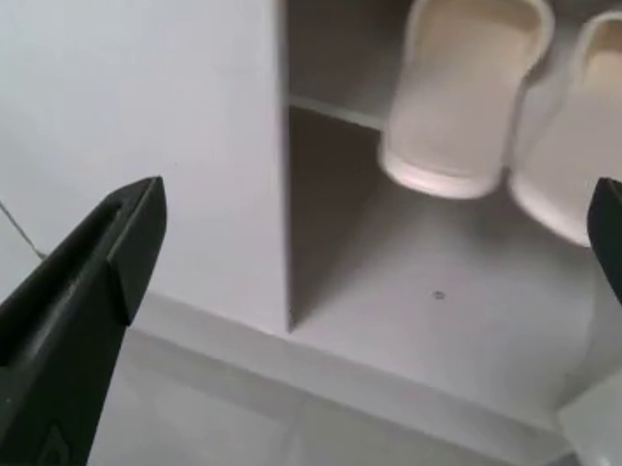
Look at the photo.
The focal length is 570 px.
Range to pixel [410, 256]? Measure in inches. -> 22.3
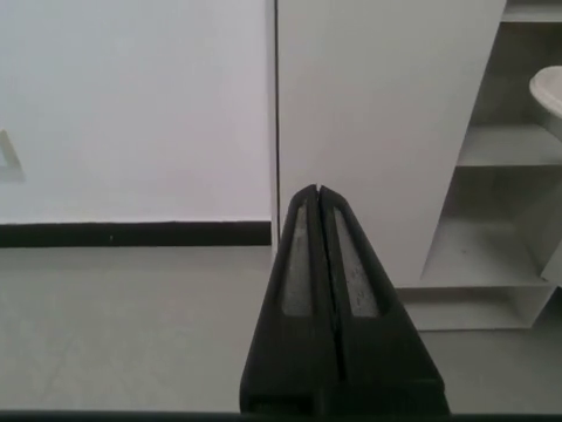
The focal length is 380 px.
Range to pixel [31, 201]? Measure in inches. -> 36.3
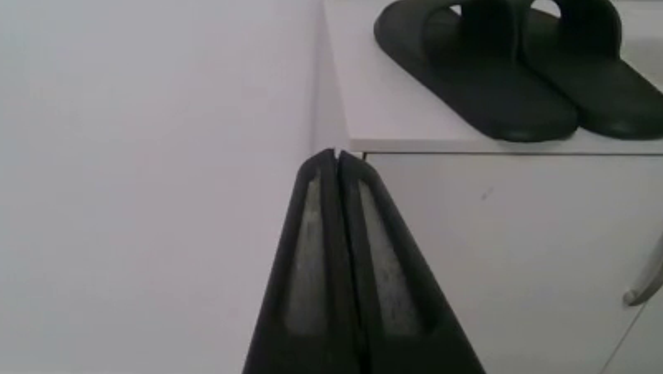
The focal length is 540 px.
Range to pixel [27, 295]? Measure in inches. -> 32.9
